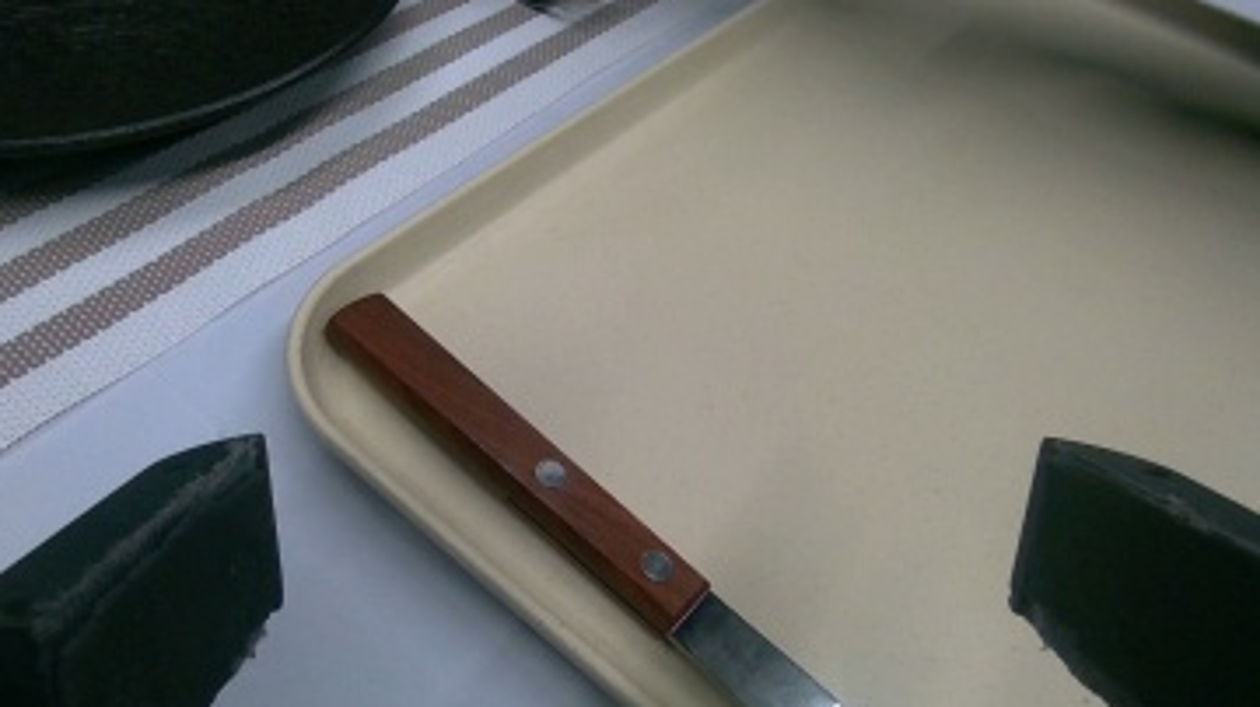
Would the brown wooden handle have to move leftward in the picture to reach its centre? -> No.
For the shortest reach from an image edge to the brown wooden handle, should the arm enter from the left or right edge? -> Left.
